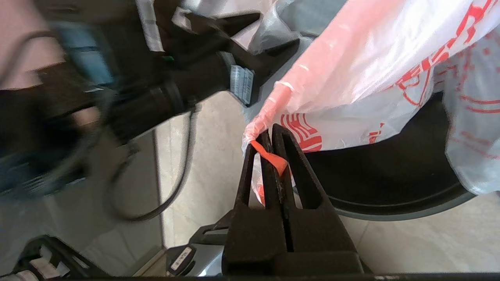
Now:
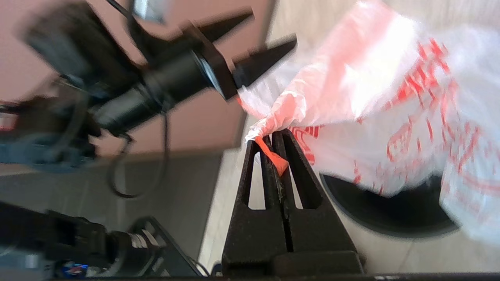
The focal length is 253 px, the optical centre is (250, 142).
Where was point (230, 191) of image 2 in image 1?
[175, 158]
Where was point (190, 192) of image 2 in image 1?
[130, 167]
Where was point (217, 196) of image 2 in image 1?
[163, 166]
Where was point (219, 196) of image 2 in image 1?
[165, 166]
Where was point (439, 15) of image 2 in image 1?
out of view
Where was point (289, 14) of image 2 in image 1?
out of view
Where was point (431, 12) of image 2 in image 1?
out of view
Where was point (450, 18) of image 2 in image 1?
out of view
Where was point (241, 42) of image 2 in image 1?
out of view
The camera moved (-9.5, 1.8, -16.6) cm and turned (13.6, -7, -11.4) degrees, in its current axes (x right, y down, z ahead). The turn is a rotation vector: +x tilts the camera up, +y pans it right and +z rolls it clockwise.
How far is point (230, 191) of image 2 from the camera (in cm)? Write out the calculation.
In image 1: (175, 158)
Lens distortion: small
Corrected for the turn = (175, 158) rotated by (-13.6, 7, 11.4) degrees = (198, 206)
Parallax in x = 198 − 230 = -32 px
Pixels from centre = 198 − 250 = -52 px
Depth = (focal length × move right − pixels from centre × move ahead) / parallax = (253 × (-9.5) − (-52) × (-16.6)) / (-32) = (-2403.5 − 863.2) / (-32) = -3266.7 / (-32) = 102.1 cm
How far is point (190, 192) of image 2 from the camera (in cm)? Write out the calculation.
In image 1: (130, 167)
Lens distortion: small
Corrected for the turn = (130, 167) rotated by (-13.6, 7, 11.4) degrees = (153, 205)
Parallax in x = 153 − 190 = -37 px
Pixels from centre = 153 − 250 = -97 px
Depth = (focal length × move right − pixels from centre × move ahead) / parallax = (253 × (-9.5) − (-97) × (-16.6)) / (-37) = (-2403.5 − 1610.2) / (-37) = -4013.7 / (-37) = 108.5 cm
